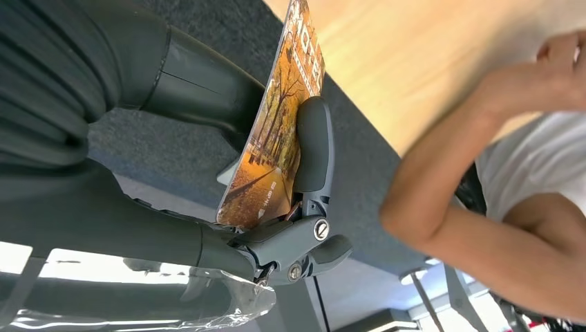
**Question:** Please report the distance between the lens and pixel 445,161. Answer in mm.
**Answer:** 393

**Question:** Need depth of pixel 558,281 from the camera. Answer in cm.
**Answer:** 43

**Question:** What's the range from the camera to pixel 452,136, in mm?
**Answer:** 382

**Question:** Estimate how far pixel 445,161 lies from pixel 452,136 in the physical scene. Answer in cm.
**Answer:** 3

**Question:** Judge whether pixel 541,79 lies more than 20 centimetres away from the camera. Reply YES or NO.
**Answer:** YES

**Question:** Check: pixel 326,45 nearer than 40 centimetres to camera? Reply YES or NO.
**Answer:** YES

